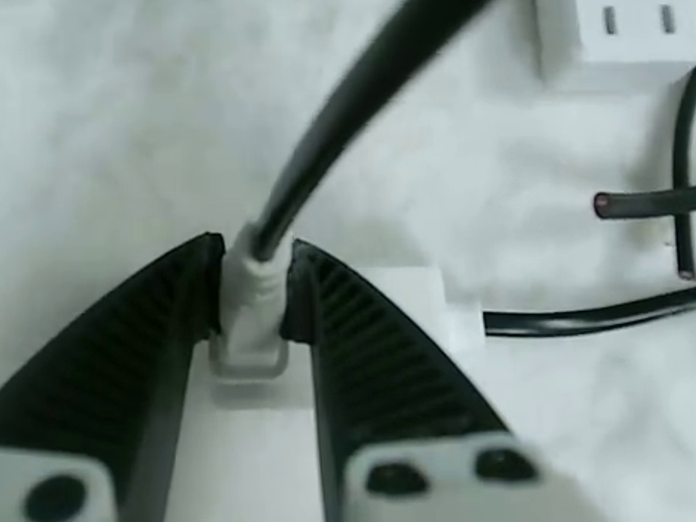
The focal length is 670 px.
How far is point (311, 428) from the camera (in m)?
0.149
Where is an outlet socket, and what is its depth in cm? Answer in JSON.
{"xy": [411, 290], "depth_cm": 14.8}
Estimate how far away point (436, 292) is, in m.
0.147
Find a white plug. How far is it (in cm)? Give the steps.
Pixel: (243, 321)
Endpoints: (219, 303), (286, 306)
Size in pixels = sqrt((286 - 219)^2 + (306 - 303)^2) = 67 px
Real size ≈ 1.3 cm
Depth = focal length * real size / size in pixels = 670 * 1.3 / 67 = 13.0 cm
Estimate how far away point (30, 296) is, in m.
0.166
